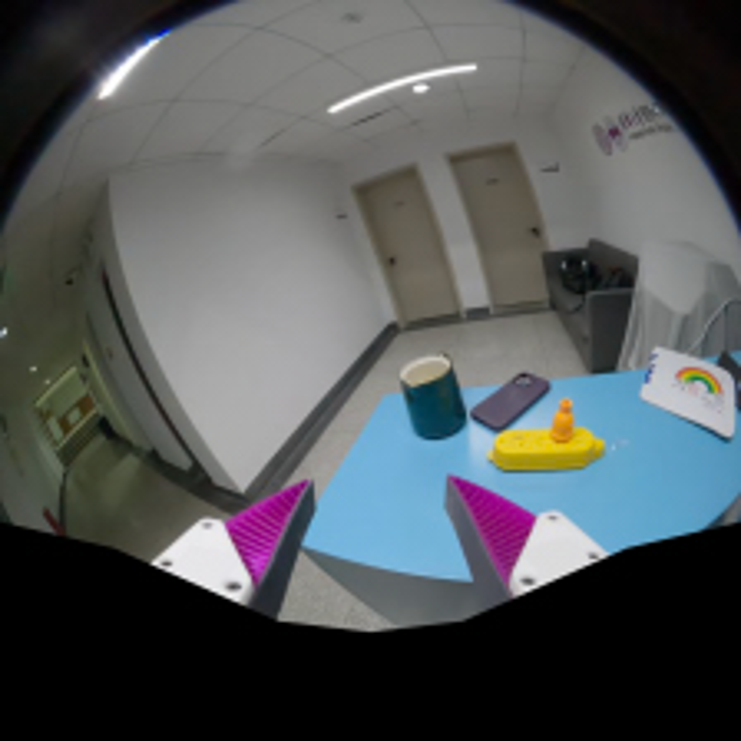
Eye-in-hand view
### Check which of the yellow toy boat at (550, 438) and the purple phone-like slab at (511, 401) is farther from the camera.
purple phone-like slab

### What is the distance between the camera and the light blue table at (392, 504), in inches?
15.2

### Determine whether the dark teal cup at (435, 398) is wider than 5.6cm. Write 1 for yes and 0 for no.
1

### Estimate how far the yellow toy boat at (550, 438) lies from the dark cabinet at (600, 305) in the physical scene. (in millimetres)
1523

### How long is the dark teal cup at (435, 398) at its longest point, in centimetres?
14.5

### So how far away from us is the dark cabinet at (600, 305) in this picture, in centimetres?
127.4

